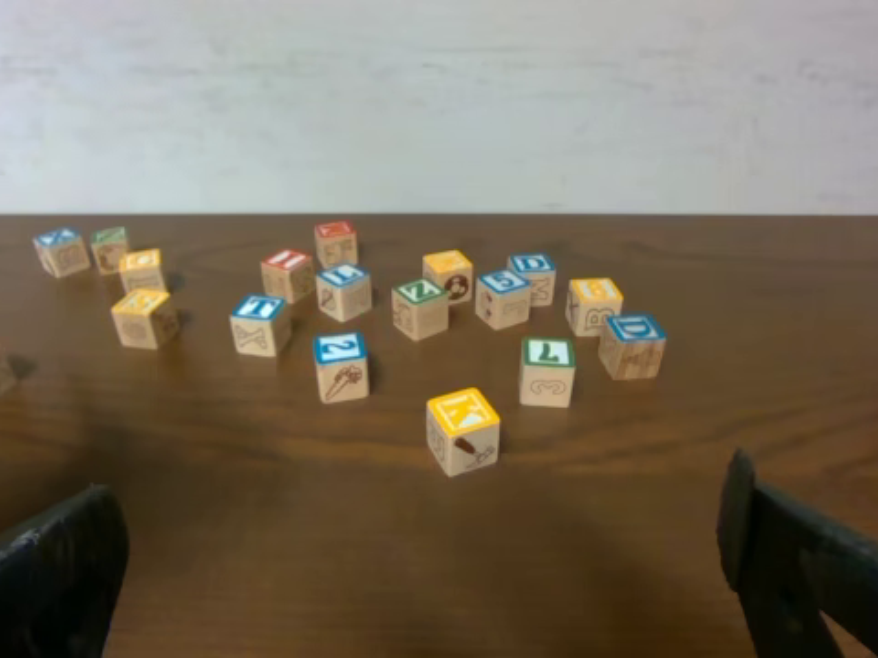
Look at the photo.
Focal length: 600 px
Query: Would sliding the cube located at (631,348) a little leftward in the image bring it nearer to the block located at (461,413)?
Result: yes
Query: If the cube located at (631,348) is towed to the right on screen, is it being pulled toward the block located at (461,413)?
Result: no
